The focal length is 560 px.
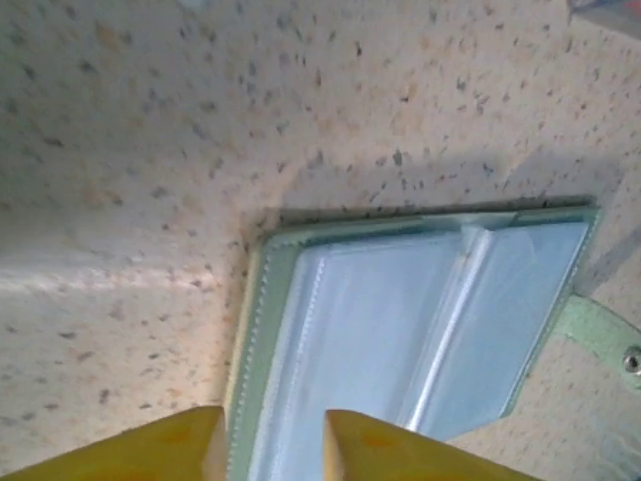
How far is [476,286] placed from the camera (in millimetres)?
192

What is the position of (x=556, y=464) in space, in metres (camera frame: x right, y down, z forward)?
(0.147, 0.141, 0.364)

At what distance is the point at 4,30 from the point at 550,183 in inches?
7.04

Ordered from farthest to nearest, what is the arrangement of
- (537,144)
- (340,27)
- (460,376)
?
(460,376) → (537,144) → (340,27)

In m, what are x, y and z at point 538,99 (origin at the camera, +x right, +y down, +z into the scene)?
(0.067, -0.044, 0.178)

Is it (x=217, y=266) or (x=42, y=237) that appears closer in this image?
(x=42, y=237)

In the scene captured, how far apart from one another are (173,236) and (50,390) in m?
0.045

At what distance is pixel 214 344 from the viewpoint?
5.70 inches

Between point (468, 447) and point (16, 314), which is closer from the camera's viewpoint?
point (16, 314)

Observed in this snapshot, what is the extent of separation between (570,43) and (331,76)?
8.9 centimetres

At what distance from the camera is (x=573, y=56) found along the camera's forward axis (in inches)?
6.99

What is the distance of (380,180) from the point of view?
0.153 meters

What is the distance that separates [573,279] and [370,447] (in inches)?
7.41

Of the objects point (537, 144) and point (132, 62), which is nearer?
point (132, 62)

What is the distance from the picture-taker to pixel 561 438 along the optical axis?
0.347 metres

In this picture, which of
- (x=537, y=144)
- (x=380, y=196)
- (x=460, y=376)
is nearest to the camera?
(x=380, y=196)

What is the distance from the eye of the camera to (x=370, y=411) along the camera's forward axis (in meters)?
0.188

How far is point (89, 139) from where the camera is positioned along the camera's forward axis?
101 millimetres

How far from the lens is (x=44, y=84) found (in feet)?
0.303

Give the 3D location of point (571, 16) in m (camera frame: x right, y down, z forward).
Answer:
(0.073, -0.066, 0.168)

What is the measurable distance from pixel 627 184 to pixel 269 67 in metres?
0.184

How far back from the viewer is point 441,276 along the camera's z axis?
17.7cm

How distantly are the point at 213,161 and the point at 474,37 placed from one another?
79 millimetres
